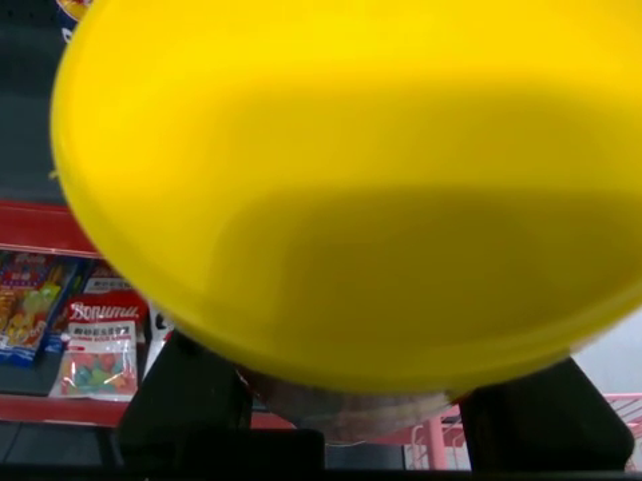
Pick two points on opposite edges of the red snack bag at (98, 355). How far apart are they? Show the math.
True span ≈ 15.8 cm
Opposite edges: (92, 397), (107, 294)
Apparent span = √((107 - 92)² + (397 - 294)²) = 104 px
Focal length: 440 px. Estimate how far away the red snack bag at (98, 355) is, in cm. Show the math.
Depth = focal length × true span / apparent span = 440 × 15.8 / 104 = 66.8 cm
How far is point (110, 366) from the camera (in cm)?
67.2
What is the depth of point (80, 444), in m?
0.961
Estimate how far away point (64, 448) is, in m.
0.957
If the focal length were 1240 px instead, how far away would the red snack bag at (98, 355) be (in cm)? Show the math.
Depth = focal length × true span / apparent span = 1240 × 15.8 / 104 = 188.4 cm
